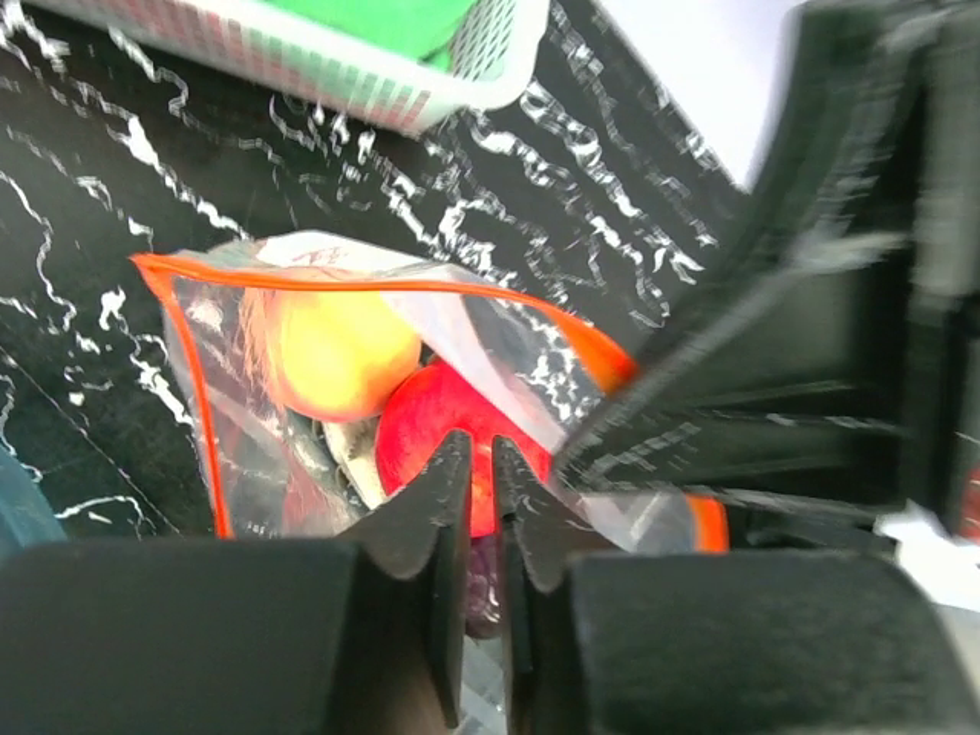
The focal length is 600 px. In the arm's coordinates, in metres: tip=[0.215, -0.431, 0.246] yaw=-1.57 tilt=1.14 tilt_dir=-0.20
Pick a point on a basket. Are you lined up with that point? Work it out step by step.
Basket: at (264, 45)
Where the gripper would land, going straight down: (334, 485)
Error right in the picture ≈ -0.065 m
Error up in the picture ≈ 0.229 m
Picture right, in the arm's axes = (cos(yaw), sin(yaw)) = (cos(-1.57), sin(-1.57)) = (0.001, -1.000)
Picture up, in the arm's axes = (-sin(yaw), cos(yaw)) = (1.000, 0.001)
Move = error right × picture right + error up × picture up = -0.065 × (0.001, -1.000) + 0.229 × (1.000, 0.001) = (0.229, 0.065) m
New position = tip + move = (0.215, -0.431) + (0.229, 0.065) = (0.444, -0.366) m
Length of the move = √(0.229² + 0.065²) = 0.238 m
Lined up (within 0.02 m)? 0.238 ≥ 0.02, so no
